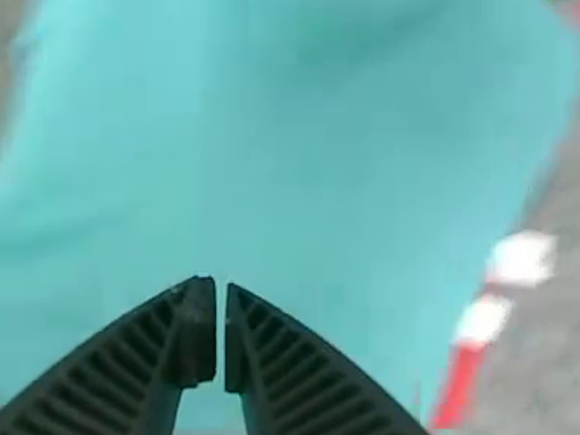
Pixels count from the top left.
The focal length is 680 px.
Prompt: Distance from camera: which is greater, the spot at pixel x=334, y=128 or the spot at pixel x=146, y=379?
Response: the spot at pixel x=334, y=128

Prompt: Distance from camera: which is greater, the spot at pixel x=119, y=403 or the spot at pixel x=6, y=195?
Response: the spot at pixel x=6, y=195

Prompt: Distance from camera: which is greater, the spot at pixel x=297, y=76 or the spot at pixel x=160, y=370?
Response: the spot at pixel x=297, y=76

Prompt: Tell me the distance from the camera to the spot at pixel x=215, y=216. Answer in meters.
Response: 0.194 m

